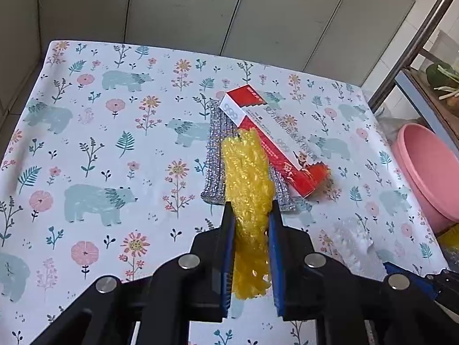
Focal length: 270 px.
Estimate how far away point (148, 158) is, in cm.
24.7
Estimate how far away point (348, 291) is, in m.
0.064
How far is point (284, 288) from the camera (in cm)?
7.1
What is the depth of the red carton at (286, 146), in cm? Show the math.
True size ≈ 13.6 cm
Edges: (234, 89), (319, 183)
Apparent size = sqrt((319 - 234)^2 + (183 - 89)^2) = 127 px
Distance = focal length * true size / apparent size = 270 * 13.6 / 127 = 28.9 cm
